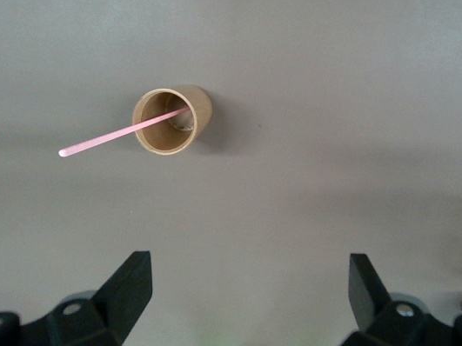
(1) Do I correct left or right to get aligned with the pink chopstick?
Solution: left
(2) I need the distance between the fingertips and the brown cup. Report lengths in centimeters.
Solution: 35.0 cm
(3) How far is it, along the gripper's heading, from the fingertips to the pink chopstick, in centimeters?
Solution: 16.5 cm
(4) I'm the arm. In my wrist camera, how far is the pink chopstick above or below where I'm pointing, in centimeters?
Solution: 3.2 cm up
